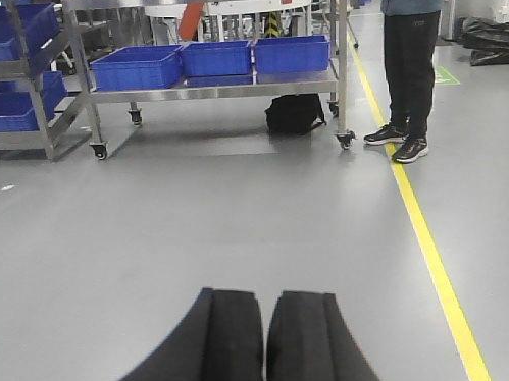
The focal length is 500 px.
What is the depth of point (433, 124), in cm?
303.8
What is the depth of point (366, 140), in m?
2.778
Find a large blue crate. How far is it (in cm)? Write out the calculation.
Location: (286, 54)
Opposite edges: (255, 56), (328, 52)
Size in pixels = sqrt((328 - 255)**2 + (56 - 52)**2) = 73 px
Physical size ~ 41.6 cm
Depth = focal length * physical size / size in pixels = 500 * 41.6 / 73 = 284.9 cm
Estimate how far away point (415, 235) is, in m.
1.894
